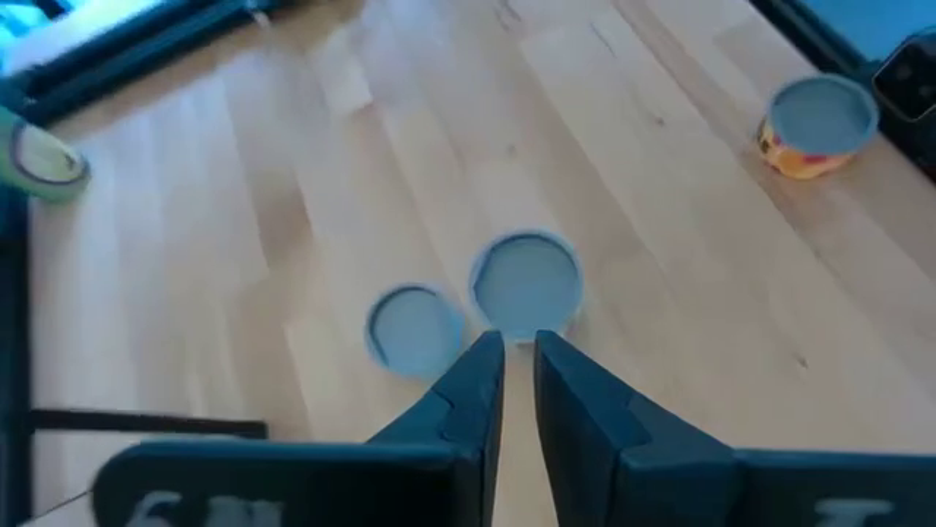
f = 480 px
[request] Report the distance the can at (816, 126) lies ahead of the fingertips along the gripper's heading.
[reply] The can at (816, 126): 9.4 inches.
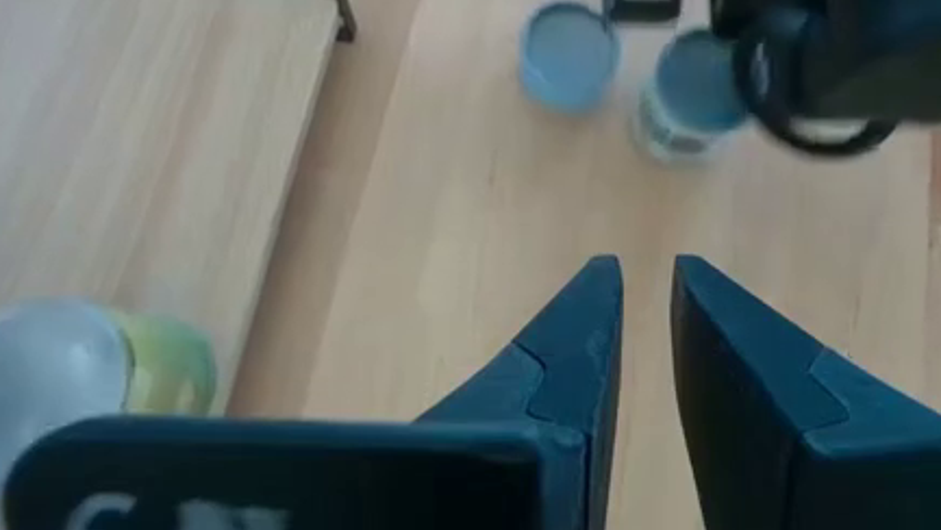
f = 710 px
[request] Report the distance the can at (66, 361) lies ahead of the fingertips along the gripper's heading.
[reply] The can at (66, 361): 4.8 inches.
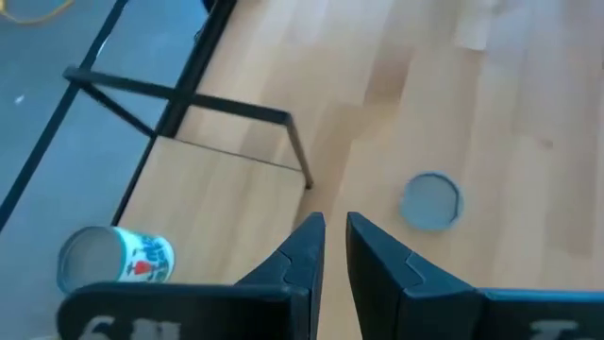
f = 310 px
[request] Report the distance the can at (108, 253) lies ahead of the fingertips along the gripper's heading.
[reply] The can at (108, 253): 4.9 inches.
